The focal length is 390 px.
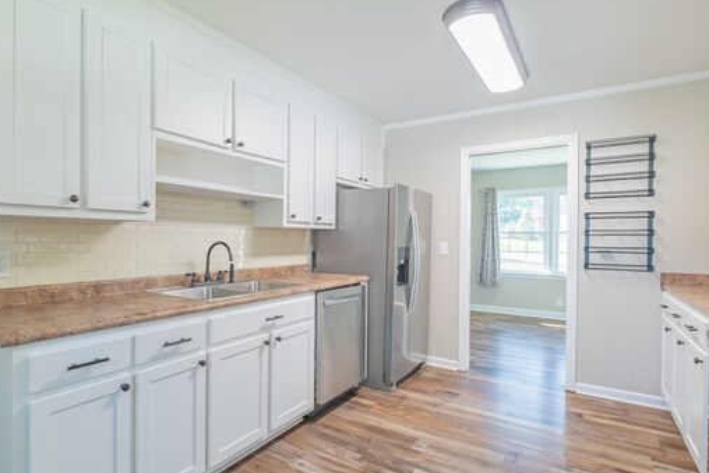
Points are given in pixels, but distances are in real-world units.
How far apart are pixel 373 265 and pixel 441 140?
156 cm

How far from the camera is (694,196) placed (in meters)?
2.97

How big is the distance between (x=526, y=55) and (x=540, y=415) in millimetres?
2468

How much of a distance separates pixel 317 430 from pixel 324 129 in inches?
89.3

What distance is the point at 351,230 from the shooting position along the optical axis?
3332 millimetres

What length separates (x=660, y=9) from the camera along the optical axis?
2.11 meters

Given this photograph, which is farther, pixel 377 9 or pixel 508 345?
pixel 508 345

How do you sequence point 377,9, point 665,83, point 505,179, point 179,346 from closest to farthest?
point 179,346, point 377,9, point 665,83, point 505,179

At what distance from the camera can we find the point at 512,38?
7.66ft

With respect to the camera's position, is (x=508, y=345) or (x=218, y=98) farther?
(x=508, y=345)

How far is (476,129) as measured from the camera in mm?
3760

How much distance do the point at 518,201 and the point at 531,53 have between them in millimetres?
4371

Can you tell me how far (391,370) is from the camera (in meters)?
3.15

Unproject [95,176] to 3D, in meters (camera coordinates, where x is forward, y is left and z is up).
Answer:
(1.70, 1.17, 0.27)

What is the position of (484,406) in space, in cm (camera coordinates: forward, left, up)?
(292, -96, -127)

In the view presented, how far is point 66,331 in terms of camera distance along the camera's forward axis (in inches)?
51.1

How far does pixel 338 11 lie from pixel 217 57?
76 cm

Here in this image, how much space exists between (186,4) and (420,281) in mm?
2751

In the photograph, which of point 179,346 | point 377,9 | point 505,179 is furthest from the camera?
point 505,179

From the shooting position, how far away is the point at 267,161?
2.65 m

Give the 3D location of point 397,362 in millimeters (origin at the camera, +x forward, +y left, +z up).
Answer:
(3217, -345, -1044)

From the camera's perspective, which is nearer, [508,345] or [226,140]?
[226,140]

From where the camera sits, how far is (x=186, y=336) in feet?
5.63
